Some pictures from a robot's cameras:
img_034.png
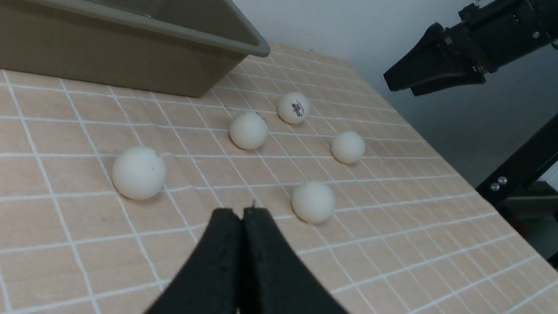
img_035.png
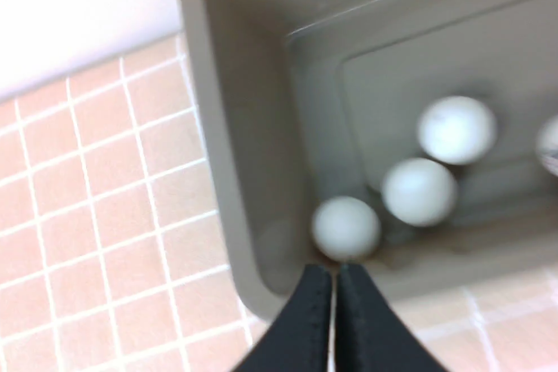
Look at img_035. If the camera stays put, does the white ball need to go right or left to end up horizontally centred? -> Left
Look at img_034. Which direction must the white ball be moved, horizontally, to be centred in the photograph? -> Right
